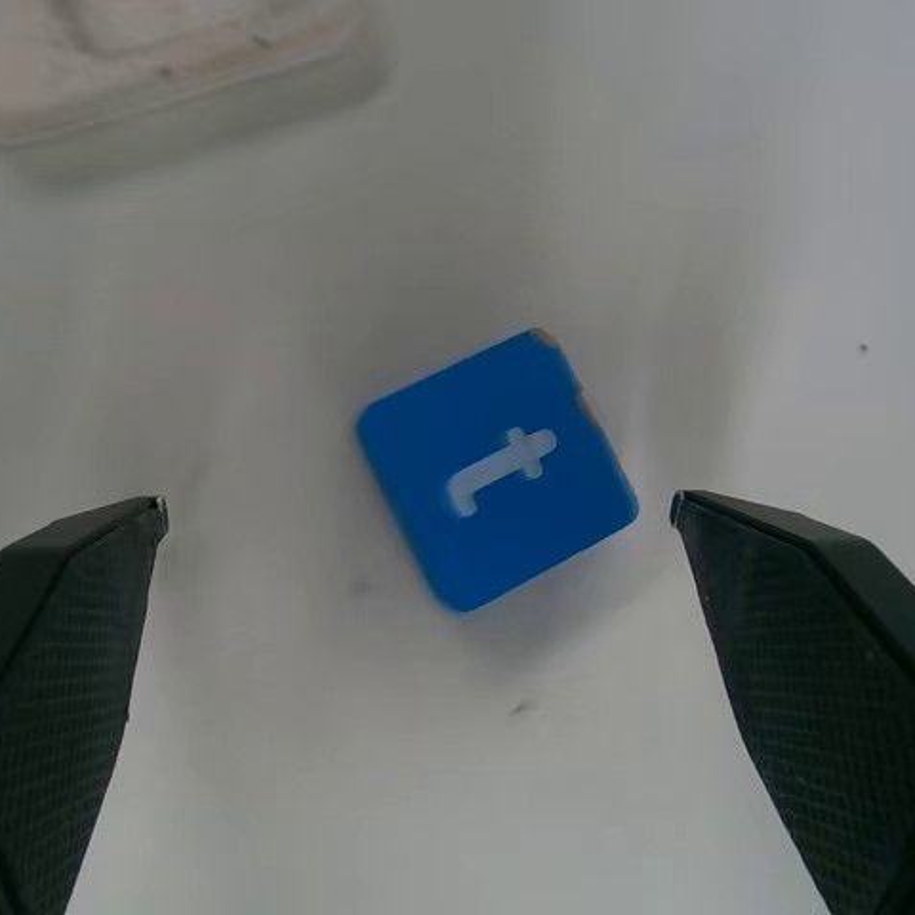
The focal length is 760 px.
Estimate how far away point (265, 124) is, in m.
0.12
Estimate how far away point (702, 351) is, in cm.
12.6
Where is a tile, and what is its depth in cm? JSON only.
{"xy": [496, 467], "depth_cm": 10.5}
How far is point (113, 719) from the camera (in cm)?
8.4
